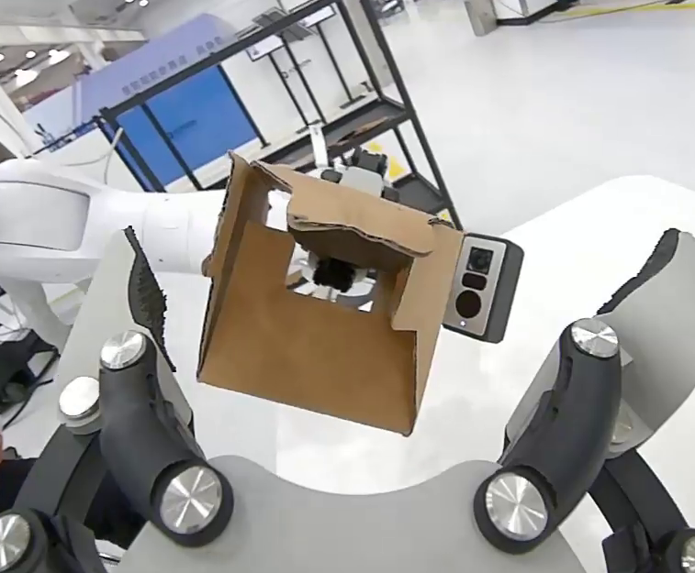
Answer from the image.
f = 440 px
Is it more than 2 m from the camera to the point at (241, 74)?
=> yep
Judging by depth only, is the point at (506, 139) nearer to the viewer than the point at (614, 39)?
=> yep
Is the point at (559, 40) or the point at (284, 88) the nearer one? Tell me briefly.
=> The point at (559, 40).
